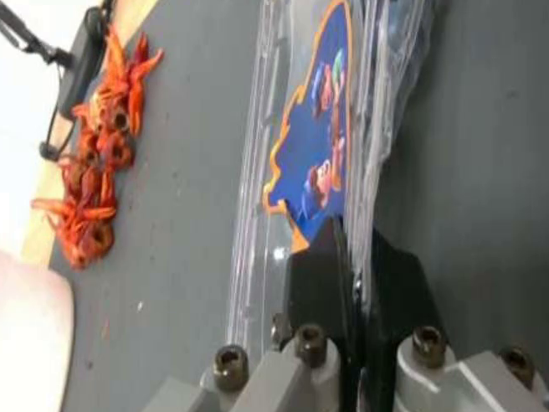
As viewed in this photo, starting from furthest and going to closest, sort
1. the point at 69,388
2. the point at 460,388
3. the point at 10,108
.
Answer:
1. the point at 10,108
2. the point at 69,388
3. the point at 460,388

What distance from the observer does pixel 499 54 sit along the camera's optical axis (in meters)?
0.142

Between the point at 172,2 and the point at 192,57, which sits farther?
the point at 172,2

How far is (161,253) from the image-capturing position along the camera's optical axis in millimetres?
333

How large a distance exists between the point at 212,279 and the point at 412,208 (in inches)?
5.74

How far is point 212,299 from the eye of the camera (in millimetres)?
255

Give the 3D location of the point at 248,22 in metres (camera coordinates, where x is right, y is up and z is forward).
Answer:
(-0.018, 0.105, 0.318)

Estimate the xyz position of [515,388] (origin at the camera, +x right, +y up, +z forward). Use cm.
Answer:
(4.4, -2.5, 6.8)

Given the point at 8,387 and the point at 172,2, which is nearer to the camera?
the point at 8,387

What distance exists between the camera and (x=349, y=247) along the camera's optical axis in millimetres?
119

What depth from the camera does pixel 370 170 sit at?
119 millimetres

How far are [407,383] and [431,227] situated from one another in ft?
0.240

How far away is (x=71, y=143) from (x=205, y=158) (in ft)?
1.629

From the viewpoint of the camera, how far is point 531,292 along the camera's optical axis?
0.114 metres

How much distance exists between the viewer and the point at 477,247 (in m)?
0.130

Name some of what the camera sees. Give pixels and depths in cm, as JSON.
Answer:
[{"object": "lid", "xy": [309, 133], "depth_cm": 15.4}]

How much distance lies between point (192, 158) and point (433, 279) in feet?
0.766

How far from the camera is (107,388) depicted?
35.2 centimetres
